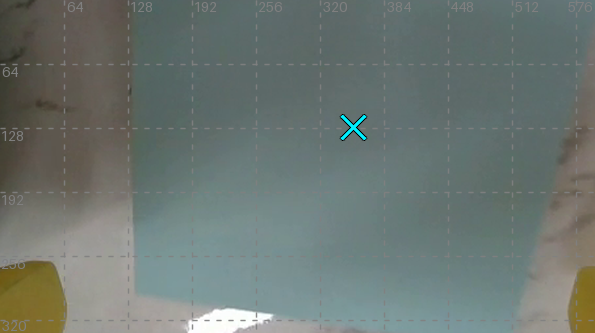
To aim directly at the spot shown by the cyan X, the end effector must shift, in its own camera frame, up.
